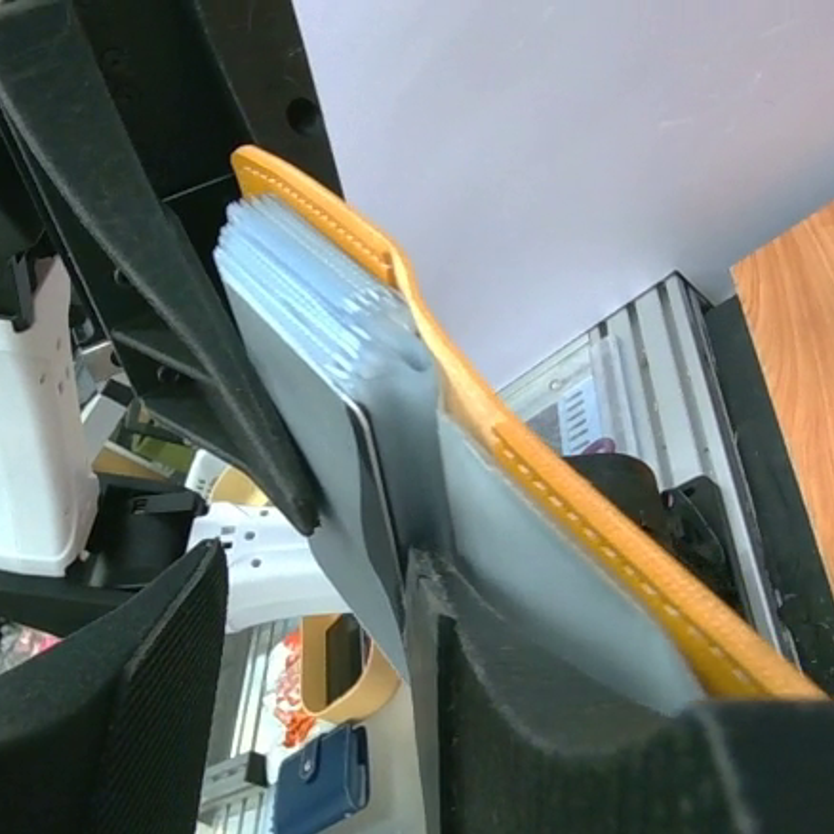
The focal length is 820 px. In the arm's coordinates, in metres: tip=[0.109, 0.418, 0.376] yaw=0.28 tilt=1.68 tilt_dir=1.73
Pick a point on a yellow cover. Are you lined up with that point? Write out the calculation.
Yellow cover: pixel (741, 671)
Where the gripper would land if it went straight down: (362, 586)
Gap right in the image ≈ 0.061 m
Gap up in the image ≈ -0.052 m
Image right, in the arm's axes = (cos(yaw), sin(yaw)) = (cos(0.28), sin(0.28)) = (0.961, 0.276)
Image up, in the arm's axes = (-sin(yaw), cos(yaw)) = (-0.276, 0.961)
Move = gap right · image right + gap up · image up = 0.061 · (0.961, 0.276) + (-0.052) · (-0.276, 0.961) = (0.073, -0.033) m
Goal = tip + move = (0.109, 0.418) + (0.073, -0.033) = (0.182, 0.385) m
Distance to move = √(0.073² + (-0.033)²) = 0.080 m
Lined up (within 0.02 m)? 0.080 ≥ 0.02, so no
